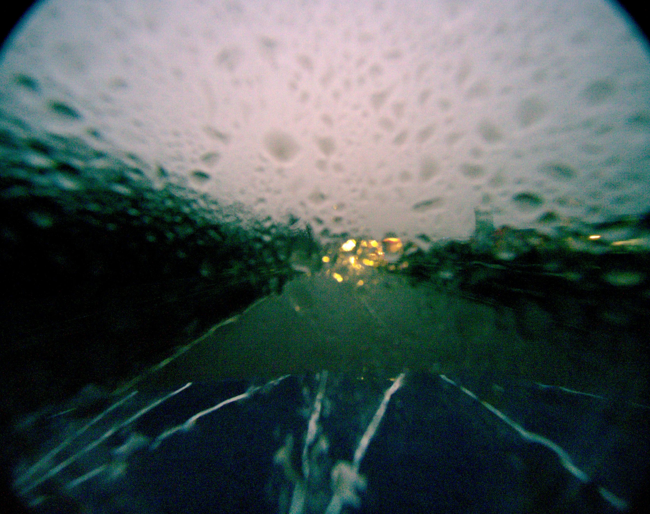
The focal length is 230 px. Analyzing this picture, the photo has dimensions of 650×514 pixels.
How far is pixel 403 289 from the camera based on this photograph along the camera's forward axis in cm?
1146

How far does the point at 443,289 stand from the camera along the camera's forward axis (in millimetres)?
10581

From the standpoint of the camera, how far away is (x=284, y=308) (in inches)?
301

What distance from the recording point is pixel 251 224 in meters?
76.9

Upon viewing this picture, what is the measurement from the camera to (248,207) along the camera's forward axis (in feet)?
212

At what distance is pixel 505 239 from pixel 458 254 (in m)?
30.8

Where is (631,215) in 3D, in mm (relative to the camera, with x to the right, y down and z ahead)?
(88732, -12630, 66349)

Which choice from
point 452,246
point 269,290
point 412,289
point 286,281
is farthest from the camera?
point 452,246

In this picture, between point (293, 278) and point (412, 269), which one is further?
point (293, 278)

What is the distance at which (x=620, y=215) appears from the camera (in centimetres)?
6677

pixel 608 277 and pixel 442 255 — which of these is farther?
pixel 442 255

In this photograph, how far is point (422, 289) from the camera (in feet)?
35.9

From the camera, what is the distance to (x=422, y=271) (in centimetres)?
1439

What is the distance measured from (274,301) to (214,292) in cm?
222

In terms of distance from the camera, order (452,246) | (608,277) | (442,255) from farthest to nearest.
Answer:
(442,255), (452,246), (608,277)

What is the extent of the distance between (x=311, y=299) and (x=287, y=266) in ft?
153

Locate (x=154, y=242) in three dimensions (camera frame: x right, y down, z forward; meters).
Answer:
(-26.03, -2.62, 34.60)

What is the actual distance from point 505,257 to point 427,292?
2938cm

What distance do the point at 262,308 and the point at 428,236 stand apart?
6.38 metres

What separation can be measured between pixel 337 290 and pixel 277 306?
14.5 feet

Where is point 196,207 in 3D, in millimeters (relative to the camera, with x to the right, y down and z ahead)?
(-27526, -10893, 48262)

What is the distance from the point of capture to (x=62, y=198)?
25.0 meters

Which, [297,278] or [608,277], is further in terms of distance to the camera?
[297,278]
